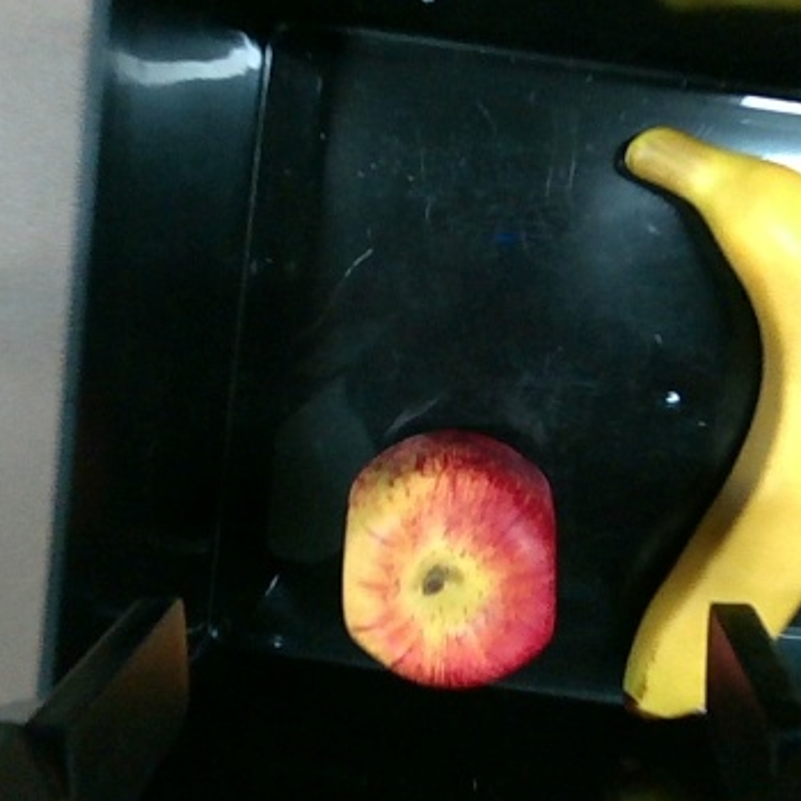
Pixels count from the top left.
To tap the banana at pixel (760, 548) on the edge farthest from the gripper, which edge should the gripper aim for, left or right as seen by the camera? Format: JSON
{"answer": "right"}

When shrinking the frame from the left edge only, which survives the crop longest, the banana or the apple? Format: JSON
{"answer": "the banana"}

